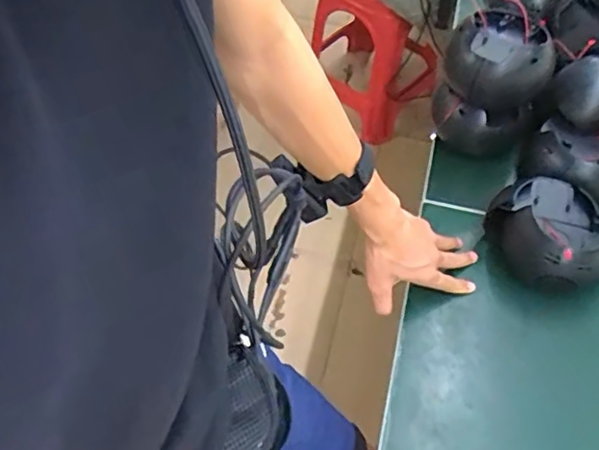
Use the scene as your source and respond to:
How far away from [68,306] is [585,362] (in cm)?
60.0

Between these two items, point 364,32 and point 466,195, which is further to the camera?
point 364,32

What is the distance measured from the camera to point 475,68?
0.71m

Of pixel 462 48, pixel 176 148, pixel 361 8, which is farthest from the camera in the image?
pixel 361 8

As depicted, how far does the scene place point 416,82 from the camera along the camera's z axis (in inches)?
76.48

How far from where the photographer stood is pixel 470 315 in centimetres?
69.4

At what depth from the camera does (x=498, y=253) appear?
2.348 ft

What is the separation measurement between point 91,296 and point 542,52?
0.62 m

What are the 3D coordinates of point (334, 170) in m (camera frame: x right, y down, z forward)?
(0.032, -0.048, 0.526)

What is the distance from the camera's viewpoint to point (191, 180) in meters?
0.30

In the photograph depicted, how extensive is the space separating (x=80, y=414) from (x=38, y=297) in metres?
0.08

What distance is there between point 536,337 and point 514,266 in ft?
0.28

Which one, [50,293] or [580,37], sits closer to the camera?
[50,293]

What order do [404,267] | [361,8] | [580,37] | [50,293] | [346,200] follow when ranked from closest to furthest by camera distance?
[50,293] < [346,200] < [404,267] < [580,37] < [361,8]

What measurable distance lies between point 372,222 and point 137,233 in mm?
329

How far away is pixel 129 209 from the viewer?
0.913ft

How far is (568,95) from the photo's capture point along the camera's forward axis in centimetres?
78.7

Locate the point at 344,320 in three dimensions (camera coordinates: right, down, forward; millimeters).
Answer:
(115, 244, 1525)

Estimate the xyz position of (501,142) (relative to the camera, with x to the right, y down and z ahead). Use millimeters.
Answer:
(276, -113, 807)

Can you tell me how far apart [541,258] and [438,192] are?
185 mm

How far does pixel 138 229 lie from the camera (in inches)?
11.31

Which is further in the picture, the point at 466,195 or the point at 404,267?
the point at 466,195

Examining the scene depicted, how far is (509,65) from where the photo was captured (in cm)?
71.7
